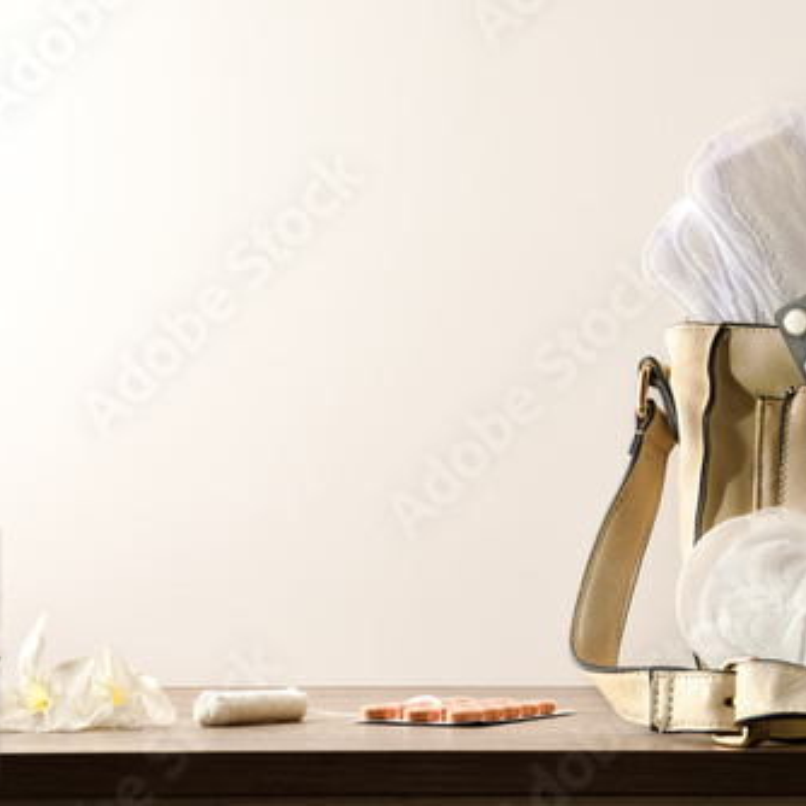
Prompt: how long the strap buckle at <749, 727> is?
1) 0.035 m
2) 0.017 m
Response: 1)

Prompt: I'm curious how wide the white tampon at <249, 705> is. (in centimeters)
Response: 1.4 cm

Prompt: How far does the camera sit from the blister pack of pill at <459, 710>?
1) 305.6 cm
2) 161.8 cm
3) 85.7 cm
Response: 3)

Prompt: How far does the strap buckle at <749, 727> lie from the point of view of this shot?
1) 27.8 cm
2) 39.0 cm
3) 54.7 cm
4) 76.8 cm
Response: 4)

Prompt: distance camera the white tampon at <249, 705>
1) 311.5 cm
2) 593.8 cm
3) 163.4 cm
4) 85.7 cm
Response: 4)

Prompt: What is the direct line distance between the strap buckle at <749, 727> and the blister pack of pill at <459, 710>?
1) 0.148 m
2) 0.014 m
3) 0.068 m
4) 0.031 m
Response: 1)

